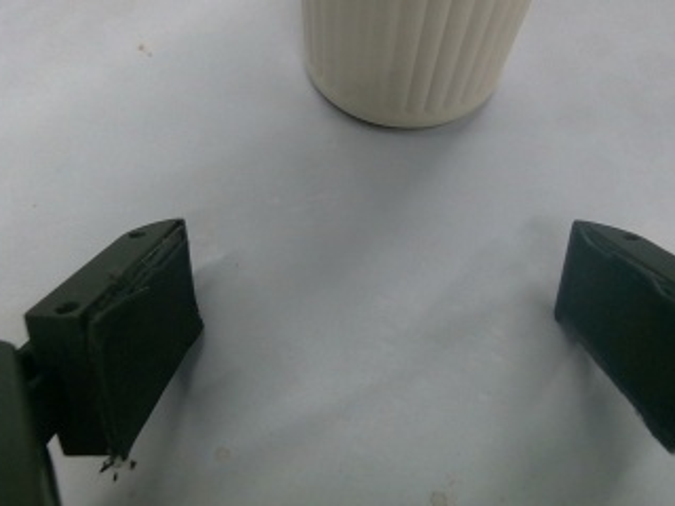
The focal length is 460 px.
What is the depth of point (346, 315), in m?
0.10
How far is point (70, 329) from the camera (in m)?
0.06
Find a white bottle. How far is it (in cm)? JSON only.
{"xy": [406, 57], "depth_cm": 10.3}
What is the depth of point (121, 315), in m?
0.07
